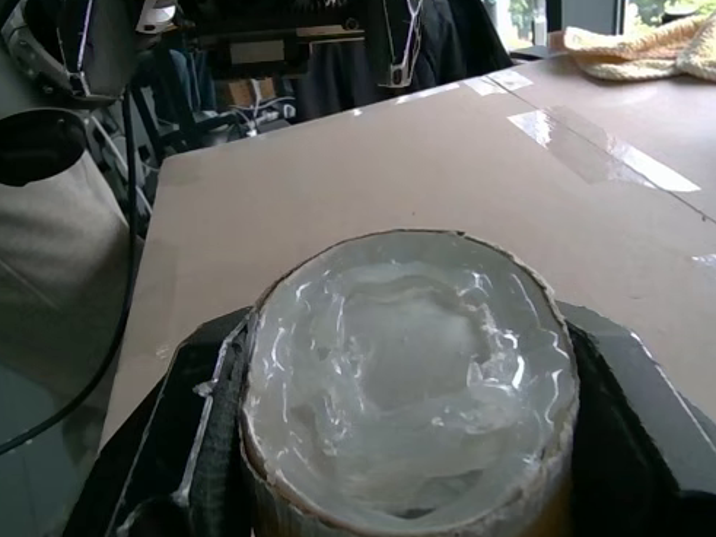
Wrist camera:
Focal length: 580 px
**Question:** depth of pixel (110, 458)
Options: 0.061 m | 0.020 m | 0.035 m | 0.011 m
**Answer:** 0.061 m

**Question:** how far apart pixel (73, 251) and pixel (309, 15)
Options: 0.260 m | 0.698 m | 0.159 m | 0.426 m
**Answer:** 0.426 m

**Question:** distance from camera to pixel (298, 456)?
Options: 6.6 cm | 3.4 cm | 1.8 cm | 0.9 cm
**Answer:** 6.6 cm

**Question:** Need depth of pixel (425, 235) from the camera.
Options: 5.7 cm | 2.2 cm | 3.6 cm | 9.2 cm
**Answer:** 9.2 cm

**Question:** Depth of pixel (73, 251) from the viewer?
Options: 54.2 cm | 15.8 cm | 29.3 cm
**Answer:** 54.2 cm

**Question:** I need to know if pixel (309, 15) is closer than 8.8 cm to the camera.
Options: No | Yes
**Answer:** No

